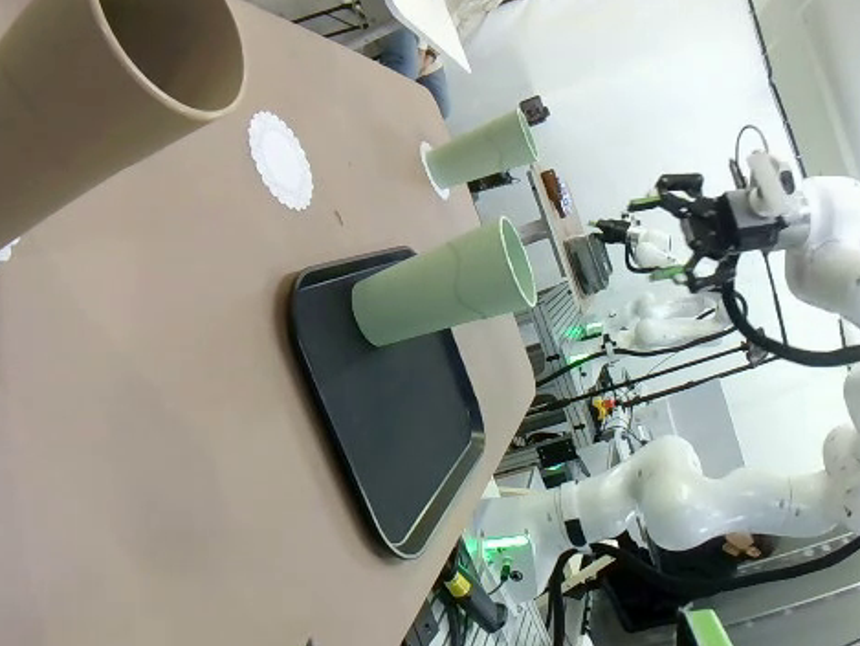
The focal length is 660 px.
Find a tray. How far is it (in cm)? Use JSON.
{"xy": [396, 404], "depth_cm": 63.9}
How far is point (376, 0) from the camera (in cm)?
112.5
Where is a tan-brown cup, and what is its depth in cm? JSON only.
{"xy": [120, 61], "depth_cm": 15.0}
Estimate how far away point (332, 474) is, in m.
0.493
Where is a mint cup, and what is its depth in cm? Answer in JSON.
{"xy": [474, 279], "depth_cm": 54.6}
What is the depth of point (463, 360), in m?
0.908
